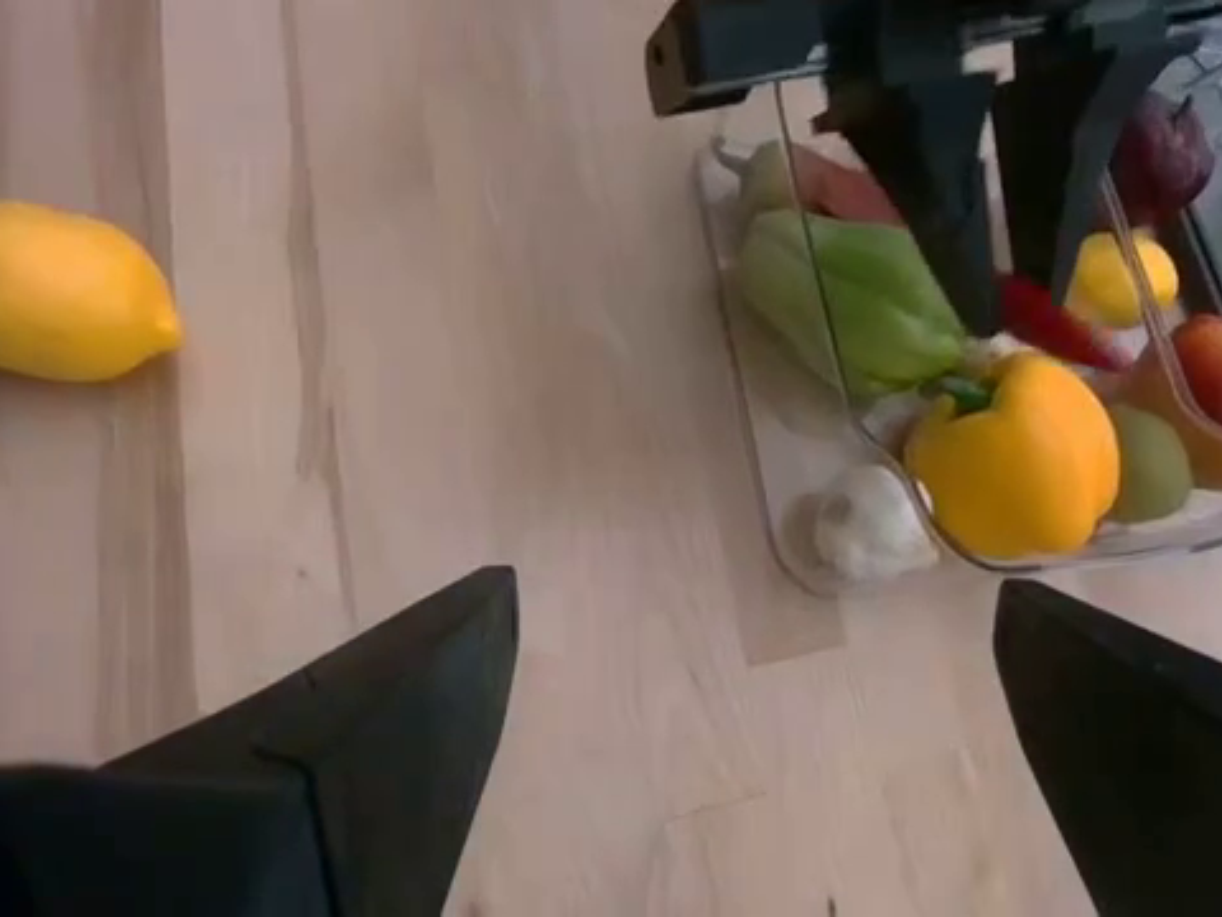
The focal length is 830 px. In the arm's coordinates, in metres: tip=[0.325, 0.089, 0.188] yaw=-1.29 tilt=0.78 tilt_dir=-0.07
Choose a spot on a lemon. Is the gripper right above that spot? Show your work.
Lemon: at (42, 291)
Going straight down, the gripper lands at: (535, 711)
Gap right in the image ≈ -0.154 m
Gap up in the image ≈ 0.105 m
Image right, in the arm's axes = (cos(yaw), sin(yaw)) = (cos(-1.29), sin(-1.29)) = (0.277, -0.961)
Image up, in the arm's axes = (-sin(yaw), cos(yaw)) = (0.961, 0.277)
Move = gap right × image right + gap up × image up = -0.154 × (0.277, -0.961) + 0.105 × (0.961, 0.277) = (0.058, 0.177) m
New position = tip + move = (0.325, 0.089) + (0.058, 0.177) = (0.383, 0.266) m
Length of the move = √(0.058² + 0.177²) = 0.186 m
Lined up (within 0.02 m)? 0.186 ≥ 0.02, so no
